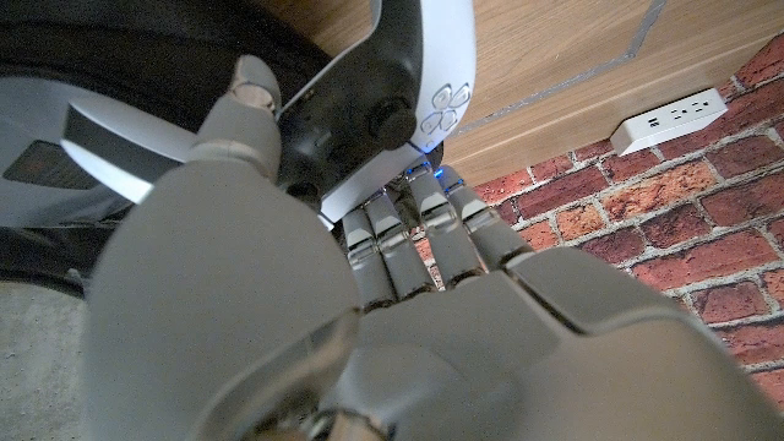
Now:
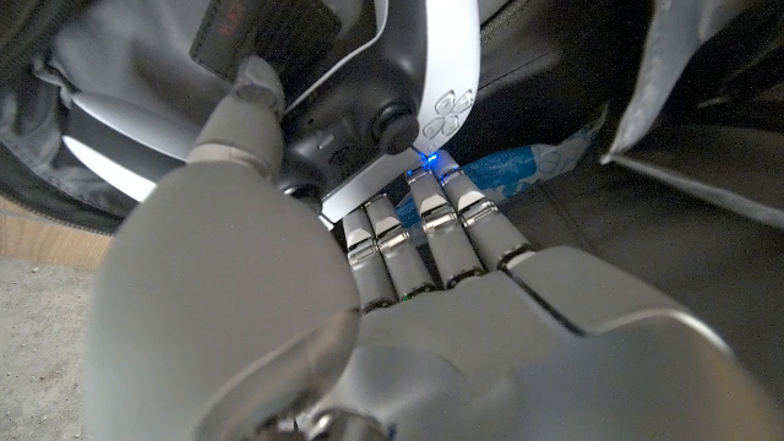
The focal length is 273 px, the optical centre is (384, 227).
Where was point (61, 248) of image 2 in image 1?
out of view
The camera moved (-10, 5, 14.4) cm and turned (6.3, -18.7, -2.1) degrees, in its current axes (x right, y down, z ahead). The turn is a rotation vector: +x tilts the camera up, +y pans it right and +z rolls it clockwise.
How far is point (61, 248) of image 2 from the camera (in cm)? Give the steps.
Same point in image 1: out of view, so can't triangulate
Depth by eye ~ 46.9 cm
